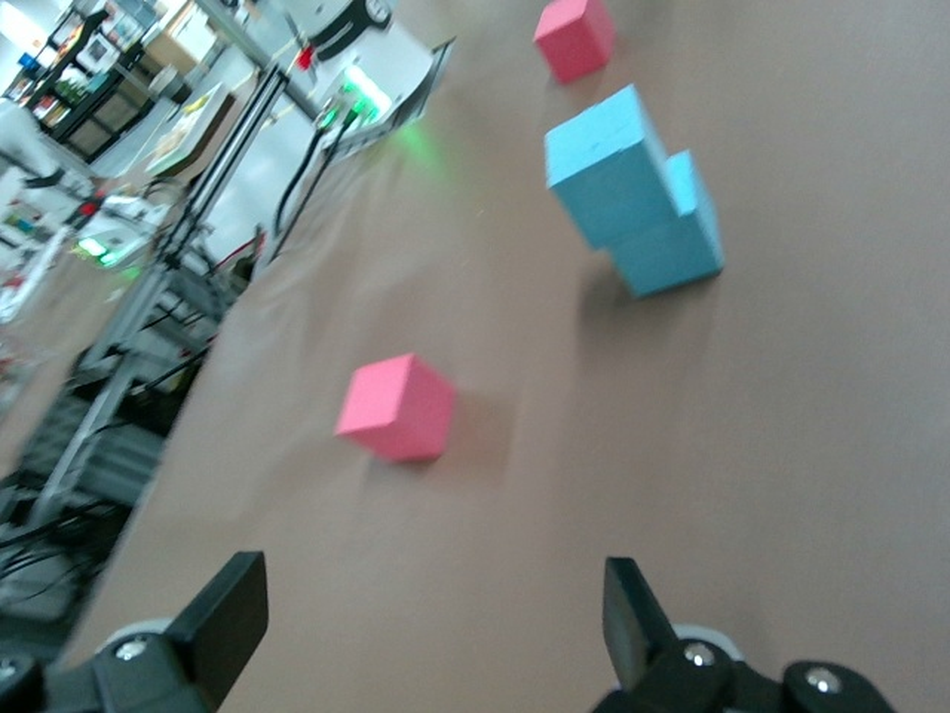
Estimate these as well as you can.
Prompt: Guess how far the blue block at column 604, row 155 is from the lens. [cm]
Response: Roughly 31.9 centimeters from the viewpoint.

Prompt: Estimate the left/right move needed to align the gripper with the blue block at column 604, row 155. [cm]
Response: About 8.3 centimeters right, I think.

